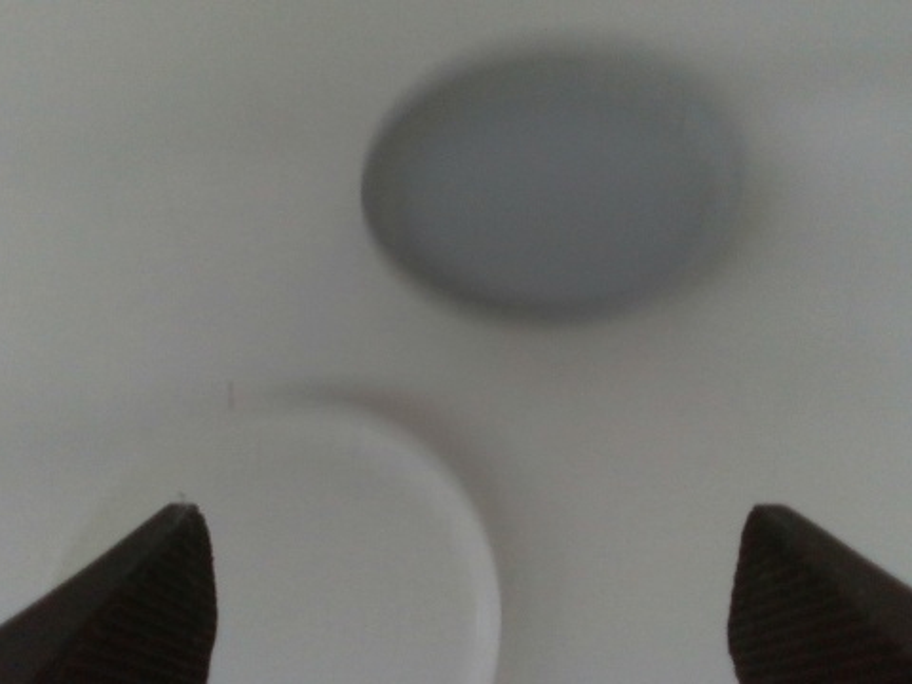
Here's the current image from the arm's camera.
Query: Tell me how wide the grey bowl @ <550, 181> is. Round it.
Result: 19 cm.
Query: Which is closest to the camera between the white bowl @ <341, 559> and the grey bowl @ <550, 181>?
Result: The white bowl.
